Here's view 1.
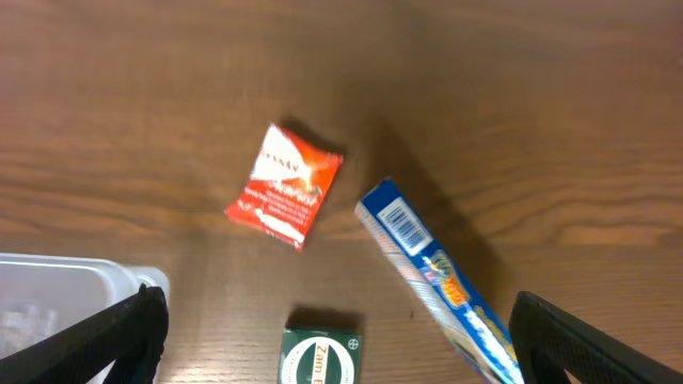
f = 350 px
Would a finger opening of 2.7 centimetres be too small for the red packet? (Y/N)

Y

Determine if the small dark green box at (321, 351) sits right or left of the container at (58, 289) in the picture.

right

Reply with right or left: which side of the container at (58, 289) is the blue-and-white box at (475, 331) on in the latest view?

right

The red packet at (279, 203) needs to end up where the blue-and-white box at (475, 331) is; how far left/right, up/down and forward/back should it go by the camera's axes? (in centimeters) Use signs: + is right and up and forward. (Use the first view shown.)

[13.1, -7.5, -7.3]

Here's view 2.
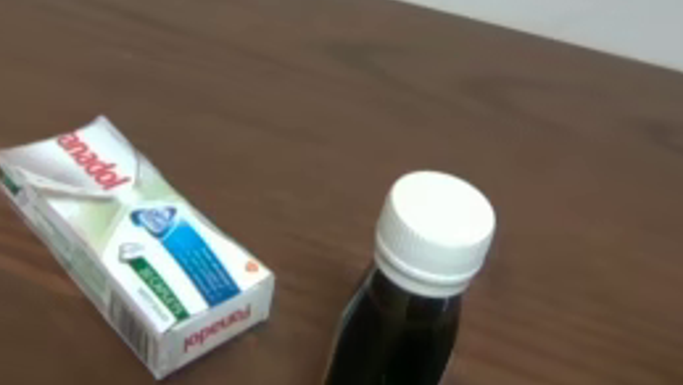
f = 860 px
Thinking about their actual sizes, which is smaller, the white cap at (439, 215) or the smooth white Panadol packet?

white cap

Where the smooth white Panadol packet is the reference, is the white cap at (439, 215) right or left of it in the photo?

right

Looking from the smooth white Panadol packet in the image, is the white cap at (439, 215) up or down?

up

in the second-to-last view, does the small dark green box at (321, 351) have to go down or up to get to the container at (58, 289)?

up

